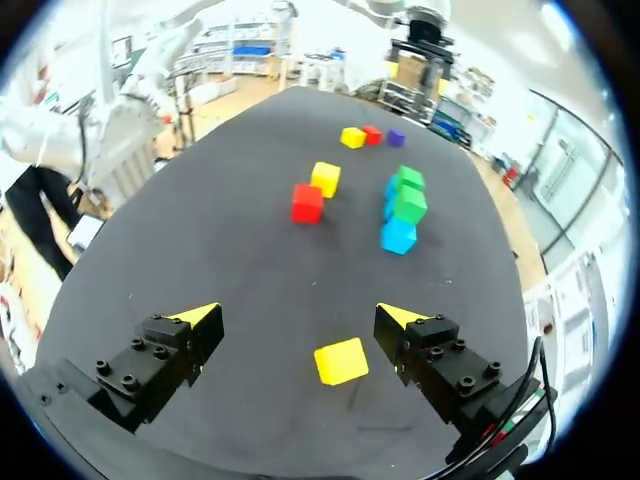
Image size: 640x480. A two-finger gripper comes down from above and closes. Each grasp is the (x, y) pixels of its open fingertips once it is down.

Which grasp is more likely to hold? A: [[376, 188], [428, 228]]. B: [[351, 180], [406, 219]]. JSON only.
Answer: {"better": "A", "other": "finger_hits_object"}

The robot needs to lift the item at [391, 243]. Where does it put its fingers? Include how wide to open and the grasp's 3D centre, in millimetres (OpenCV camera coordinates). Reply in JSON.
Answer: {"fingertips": [[374, 193], [430, 213]], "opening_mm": 83, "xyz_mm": [122, -37, 244]}

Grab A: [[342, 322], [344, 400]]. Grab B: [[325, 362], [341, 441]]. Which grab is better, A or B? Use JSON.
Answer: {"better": "A", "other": "finger_hits_object"}

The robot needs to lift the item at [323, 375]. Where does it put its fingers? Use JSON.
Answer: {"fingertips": [[328, 320], [345, 404]]}

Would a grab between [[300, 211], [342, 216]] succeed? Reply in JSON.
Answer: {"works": false, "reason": "finger_hits_object"}

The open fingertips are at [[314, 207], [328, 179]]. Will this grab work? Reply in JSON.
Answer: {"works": false, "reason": "finger_hits_object"}

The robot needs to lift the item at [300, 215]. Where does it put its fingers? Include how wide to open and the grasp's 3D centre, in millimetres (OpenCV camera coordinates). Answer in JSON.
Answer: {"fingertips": [[283, 205], [327, 212]], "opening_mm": 52, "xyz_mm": [-1, -28, 240]}

